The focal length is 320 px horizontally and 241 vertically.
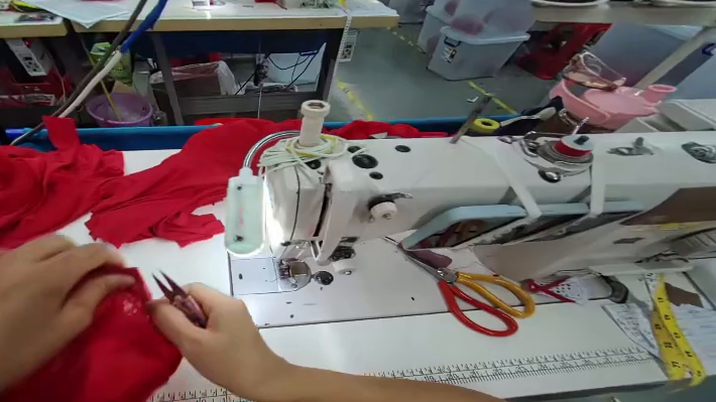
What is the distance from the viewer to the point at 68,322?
0.133 m

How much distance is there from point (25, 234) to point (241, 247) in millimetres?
362

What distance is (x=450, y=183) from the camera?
0.248 metres

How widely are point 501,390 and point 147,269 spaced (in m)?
0.425

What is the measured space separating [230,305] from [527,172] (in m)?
0.244

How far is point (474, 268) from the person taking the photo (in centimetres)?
46.5

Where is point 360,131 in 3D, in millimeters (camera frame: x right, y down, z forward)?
(-2, -134, 542)

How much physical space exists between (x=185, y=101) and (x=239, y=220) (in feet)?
5.622

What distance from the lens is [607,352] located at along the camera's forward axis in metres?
0.410

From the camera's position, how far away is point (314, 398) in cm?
18.5

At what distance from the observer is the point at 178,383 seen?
0.236 m

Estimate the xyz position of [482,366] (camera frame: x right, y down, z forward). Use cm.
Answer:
(13.3, 23.4, 34.6)

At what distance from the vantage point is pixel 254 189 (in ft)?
0.753

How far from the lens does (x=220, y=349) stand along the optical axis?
174mm

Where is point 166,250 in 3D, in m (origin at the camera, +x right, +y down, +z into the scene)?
(-0.241, 0.077, 0.357)

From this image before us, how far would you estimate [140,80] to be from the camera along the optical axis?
2.148m

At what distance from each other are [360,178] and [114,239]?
0.328 m
